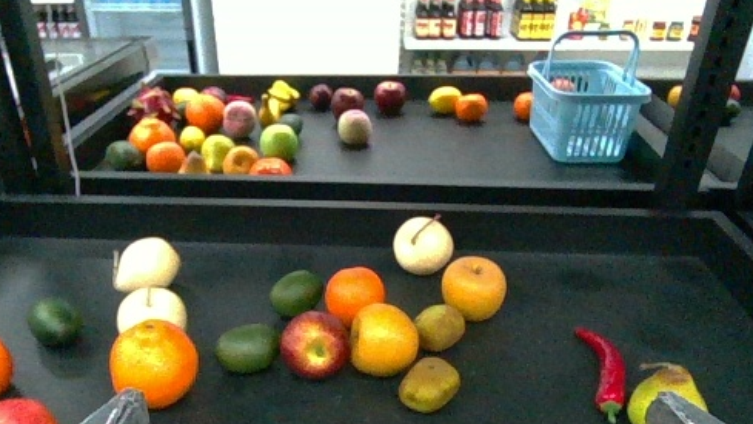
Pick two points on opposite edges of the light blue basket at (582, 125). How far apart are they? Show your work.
Real size ≈ 26.6 cm
Edges: (533, 97), (650, 97)
Apparent size = 650 - 533 = 117 px
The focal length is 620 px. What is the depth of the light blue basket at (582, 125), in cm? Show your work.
Depth = focal length · real size / apparent size = 620 · 26.6 / 117 = 141.0 cm
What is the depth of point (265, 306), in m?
0.858
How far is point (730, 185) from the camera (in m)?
1.006
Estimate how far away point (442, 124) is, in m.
1.618
